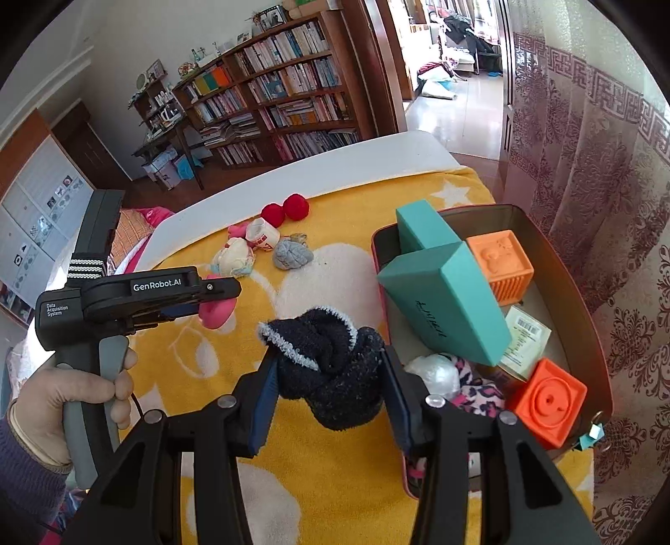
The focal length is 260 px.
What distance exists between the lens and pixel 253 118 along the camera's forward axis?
62.73 inches

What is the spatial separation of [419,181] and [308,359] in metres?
0.344

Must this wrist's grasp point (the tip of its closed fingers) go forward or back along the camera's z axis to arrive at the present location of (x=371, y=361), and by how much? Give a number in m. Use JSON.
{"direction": "back", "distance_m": 0.020}

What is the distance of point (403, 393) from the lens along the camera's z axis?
0.080 metres

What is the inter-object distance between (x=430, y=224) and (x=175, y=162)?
11.122 feet

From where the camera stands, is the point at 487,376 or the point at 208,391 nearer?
the point at 487,376

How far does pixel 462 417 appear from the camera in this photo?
0.065m

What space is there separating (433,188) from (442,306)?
10.19 inches

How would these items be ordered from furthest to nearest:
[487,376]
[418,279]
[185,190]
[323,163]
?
[185,190] > [323,163] > [487,376] > [418,279]

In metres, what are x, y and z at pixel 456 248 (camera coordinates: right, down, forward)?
(0.073, -0.022, 0.135)

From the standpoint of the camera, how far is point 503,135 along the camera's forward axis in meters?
1.029

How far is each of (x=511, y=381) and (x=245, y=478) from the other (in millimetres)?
258

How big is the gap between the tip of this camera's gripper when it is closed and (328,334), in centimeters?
1.7

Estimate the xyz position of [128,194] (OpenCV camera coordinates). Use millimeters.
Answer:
(-3925, -1783, 3631)

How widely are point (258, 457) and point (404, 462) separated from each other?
15.2 cm

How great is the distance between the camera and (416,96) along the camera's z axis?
2165 millimetres

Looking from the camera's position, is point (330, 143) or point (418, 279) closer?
point (418, 279)

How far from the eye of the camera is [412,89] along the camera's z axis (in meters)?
2.044

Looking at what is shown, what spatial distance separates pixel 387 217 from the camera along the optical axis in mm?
336

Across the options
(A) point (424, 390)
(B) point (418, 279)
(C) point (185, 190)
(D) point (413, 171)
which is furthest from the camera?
(C) point (185, 190)

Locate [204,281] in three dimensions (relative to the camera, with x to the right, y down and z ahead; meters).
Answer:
(-0.101, -0.004, 0.190)

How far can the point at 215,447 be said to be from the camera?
5.5 cm

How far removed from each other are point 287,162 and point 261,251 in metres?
1.825

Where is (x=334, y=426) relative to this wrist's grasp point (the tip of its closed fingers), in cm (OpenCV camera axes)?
(0.1, 3.3, -1.5)

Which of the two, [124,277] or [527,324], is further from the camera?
[527,324]

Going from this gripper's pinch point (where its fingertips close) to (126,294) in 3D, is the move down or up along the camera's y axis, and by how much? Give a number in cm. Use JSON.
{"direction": "up", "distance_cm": 3.2}

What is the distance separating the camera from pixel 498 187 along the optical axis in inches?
46.74
